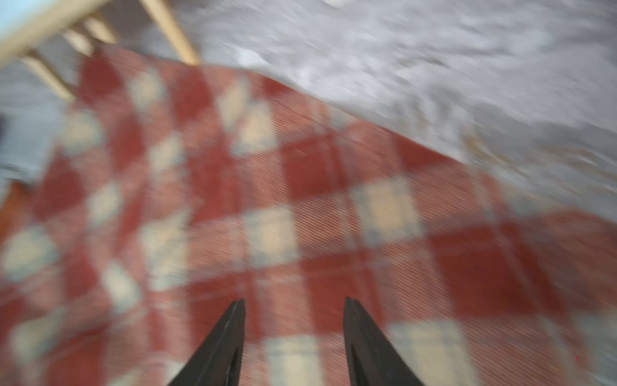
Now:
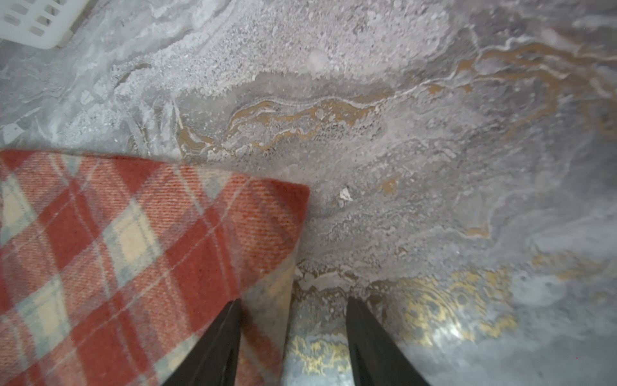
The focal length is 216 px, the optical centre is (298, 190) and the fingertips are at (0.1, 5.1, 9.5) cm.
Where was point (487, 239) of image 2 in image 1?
out of view
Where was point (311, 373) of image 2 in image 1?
out of view
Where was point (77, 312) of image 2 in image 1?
[311, 247]
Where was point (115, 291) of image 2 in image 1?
[359, 246]
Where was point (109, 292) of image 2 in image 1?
[352, 244]
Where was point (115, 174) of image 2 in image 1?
[390, 147]
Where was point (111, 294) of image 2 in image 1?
[354, 247]
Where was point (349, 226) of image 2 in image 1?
out of view
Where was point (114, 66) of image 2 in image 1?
[398, 49]
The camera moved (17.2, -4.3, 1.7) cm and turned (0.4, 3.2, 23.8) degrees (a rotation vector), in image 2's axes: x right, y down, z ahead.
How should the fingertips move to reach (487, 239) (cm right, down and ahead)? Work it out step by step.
In image 1: out of view, so can't triangulate
Estimated depth ≈ 9.3 cm
Right of the camera = (x − centre x) × depth / focal length = (487 − 298) × 9.3 / 216 = 8.1 cm
Down from the camera = (y − centre y) × depth / focal length = (239 − 190) × 9.3 / 216 = 2.1 cm
From the fingertips = (right, down, depth) − fingertips = (8.1, 2.1, 9.3) − (0.1, 5.1, 9.5) = (8.0, -3.0, -0.2) cm
If I closed now, would that point be between the fingertips? no
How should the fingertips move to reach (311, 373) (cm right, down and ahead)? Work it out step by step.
In image 1: out of view, so can't triangulate
Estimated depth ≈ 11.1 cm
Right of the camera ≈ 0.7 cm
Down from the camera ≈ 8.8 cm
From the fingertips = (right, down, depth) − fingertips = (0.7, 8.8, 11.1) − (0.1, 5.1, 9.5) = (0.6, 3.7, 1.6) cm
If I closed now, would that point be between the fingertips? no
